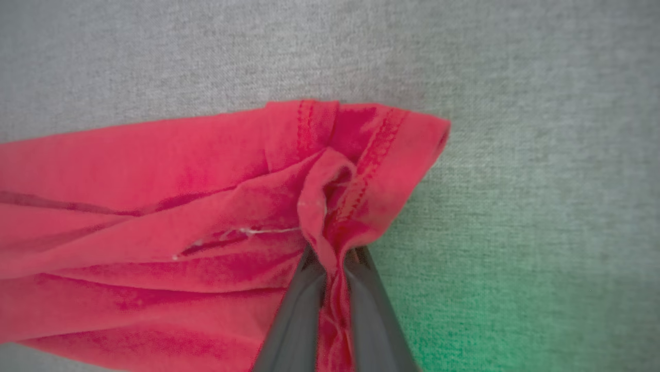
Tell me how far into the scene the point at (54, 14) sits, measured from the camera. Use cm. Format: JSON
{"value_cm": 14.0}
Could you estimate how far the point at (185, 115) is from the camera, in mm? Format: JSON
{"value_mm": 109}
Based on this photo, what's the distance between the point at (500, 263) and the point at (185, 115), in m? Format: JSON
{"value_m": 0.132}
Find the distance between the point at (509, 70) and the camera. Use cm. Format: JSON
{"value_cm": 8.0}
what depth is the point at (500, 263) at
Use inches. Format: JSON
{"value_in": 3.1}
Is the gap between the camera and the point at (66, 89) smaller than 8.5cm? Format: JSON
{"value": false}
